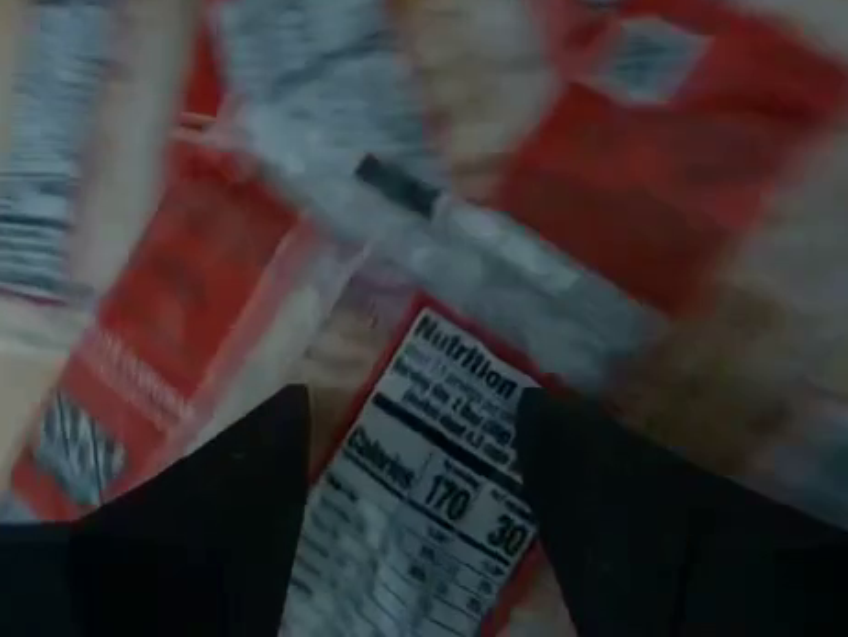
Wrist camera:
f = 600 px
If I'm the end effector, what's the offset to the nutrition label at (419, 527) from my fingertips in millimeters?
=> 1 to the left, then 16 down, then 12 back
